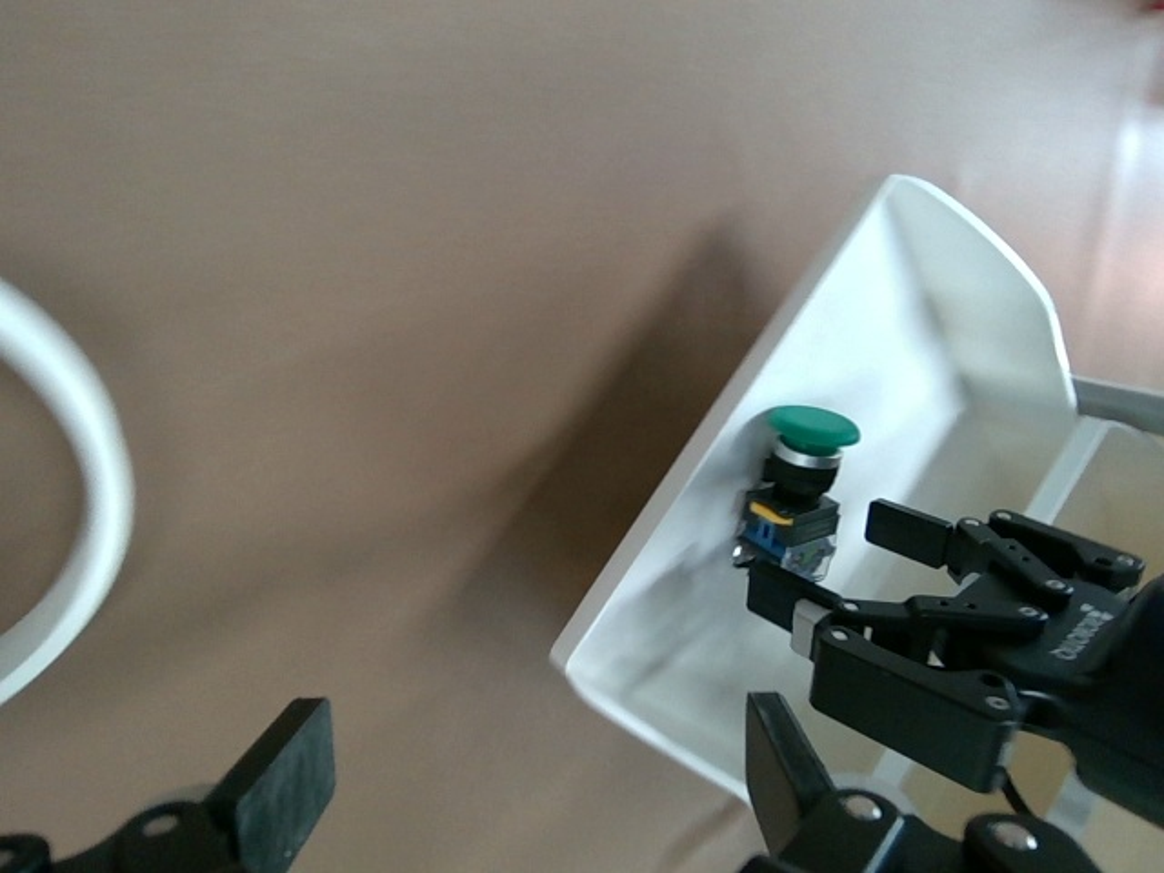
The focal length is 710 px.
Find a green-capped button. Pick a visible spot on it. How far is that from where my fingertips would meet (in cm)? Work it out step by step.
Where the fingertips would meet: at (543, 710), depth ≈ 16.4 cm
Green-capped button: at (819, 431), depth ≈ 28.4 cm
Ahead = object depth - fingertip depth = 28.4 - 16.4 = 12.0 cm
Right of the fingertips ≈ 10.4 cm
Down from the fingertips ≈ -6.7 cm
Total distance = sqrt(ahead^2 + right^2 + down^2) = sqrt(12.0^2 + 10.4^2 + (-6.7)^2) = 17.2 cm
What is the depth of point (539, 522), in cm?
35.2
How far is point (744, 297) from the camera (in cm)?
38.6
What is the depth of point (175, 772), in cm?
28.1
